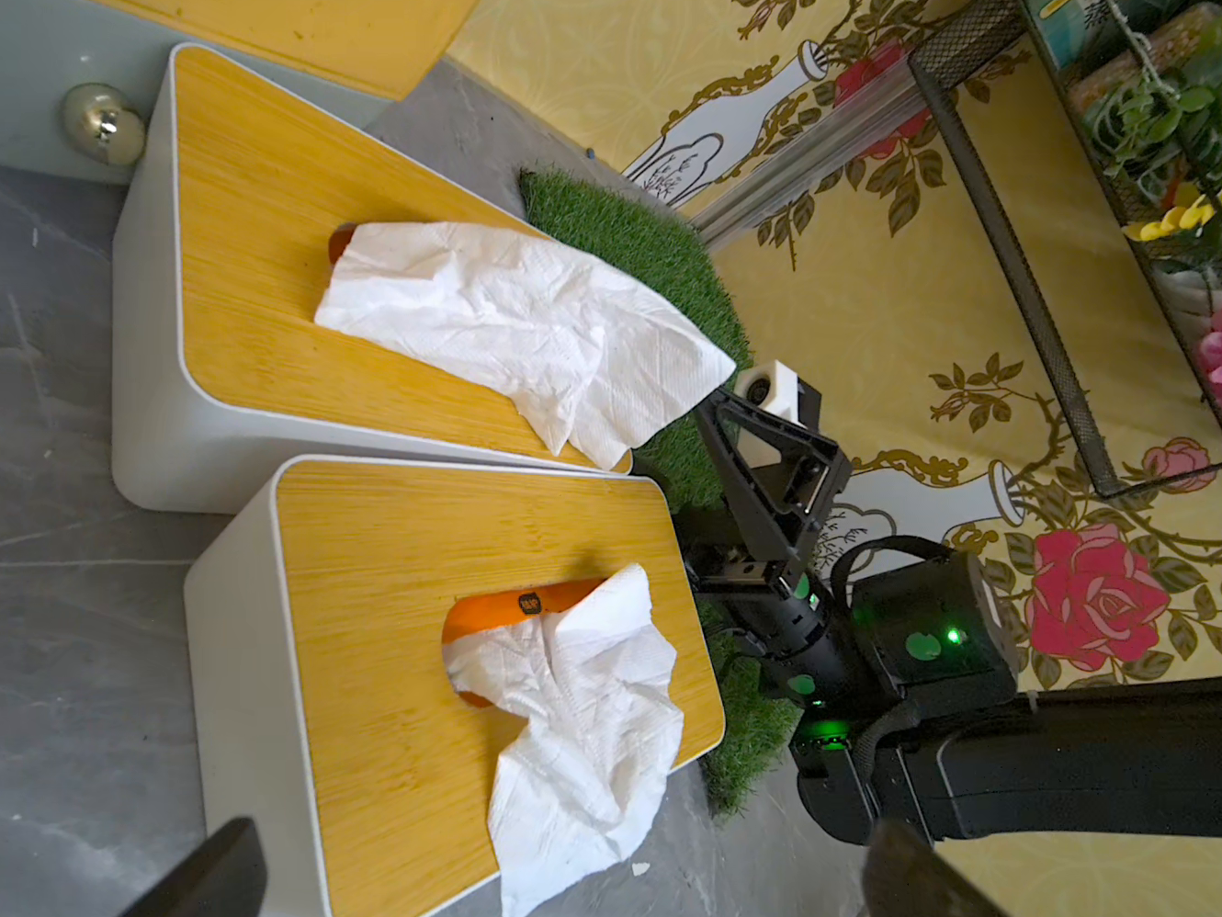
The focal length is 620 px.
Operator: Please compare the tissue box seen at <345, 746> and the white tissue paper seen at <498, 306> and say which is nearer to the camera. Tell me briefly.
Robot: The tissue box is nearer.
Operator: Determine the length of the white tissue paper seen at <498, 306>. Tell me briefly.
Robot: About 13.3 centimetres, I think.
